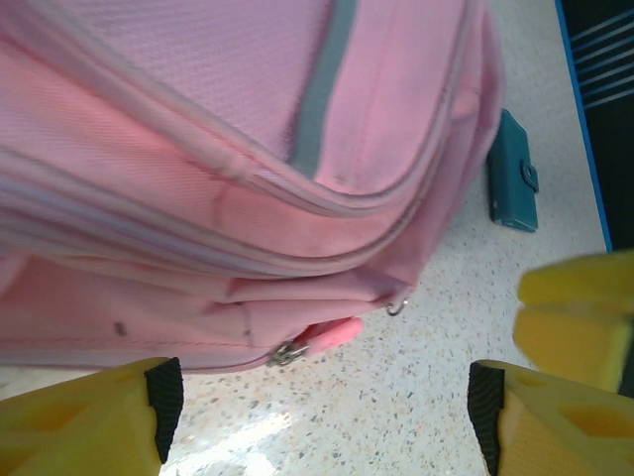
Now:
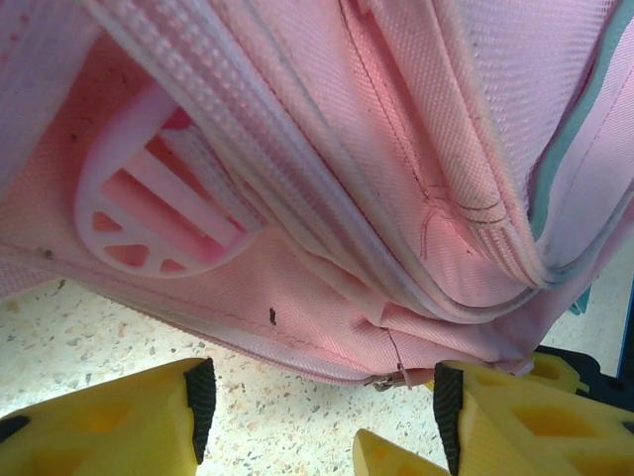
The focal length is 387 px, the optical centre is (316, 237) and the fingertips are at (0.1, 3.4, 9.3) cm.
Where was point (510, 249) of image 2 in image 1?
[281, 188]
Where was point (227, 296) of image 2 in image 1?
[46, 321]
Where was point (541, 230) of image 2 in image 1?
[316, 165]
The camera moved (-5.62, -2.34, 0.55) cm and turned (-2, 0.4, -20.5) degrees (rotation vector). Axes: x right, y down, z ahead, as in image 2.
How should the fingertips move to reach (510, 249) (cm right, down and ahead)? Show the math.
Same point in image 1: (281, 188)
Lens distortion: small
With the camera's turn undone = (281, 188) rotated by (2, -0.4, 20.5) degrees = (300, 165)
Parallax in x = 300 − 510 = -210 px
Pixels from centre = 300 − 316 = -16 px
Depth = (focal length × move right − pixels from centre × move ahead) ÷ parallax = (387 × (-5.62) − (-16) × 0.55) ÷ (-210) = (-2174.94 − (-8.8)) ÷ (-210) = -2166.14 ÷ (-210) = 10.3 cm
Right of the camera = (x − centre x) × depth ÷ focal length = (510 − 316) × 10.3 ÷ 387 = 5.2 cm
Down from the camera = (y − centre y) × depth ÷ focal length = (249 − 237) × 10.3 ÷ 387 = 0.3 cm
From the fingertips = (right, down, depth) − fingertips = (5.2, 0.3, 10.3) − (0.1, 3.4, 9.3) = (5.1, -3.1, 1.0) cm
Would closing now pinch that exact spot? no
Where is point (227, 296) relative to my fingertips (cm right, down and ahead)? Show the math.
Same point in image 1: (46, 321)
Lens distortion: small
With the camera's turn undone = (46, 321) rotated by (2, -0.4, 20.5) degrees = (33, 207)
Parallax in x = 33 − 227 = -194 px
Pixels from centre = 33 − 316 = -283 px
Depth = (focal length × move right − pixels from centre × move ahead) ÷ parallax = (387 × (-5.62) − (-283) × 0.55) ÷ (-194) = (-2174.94 − (-155.65)) ÷ (-194) = -2019.29 ÷ (-194) = 10.4 cm
Right of the camera = (x − centre x) × depth ÷ focal length = (227 − 316) × 10.4 ÷ 387 = -2.4 cm
Down from the camera = (y − centre y) × depth ÷ focal length = (296 − 237) × 10.4 ÷ 387 = 1.6 cm
From the fingertips = (right, down, depth) − fingertips = (-2.4, 1.6, 10.4) − (0.1, 3.4, 9.3) = (-2.5, -1.8, 1.1) cm
Would closing now pinch that exact spot? no
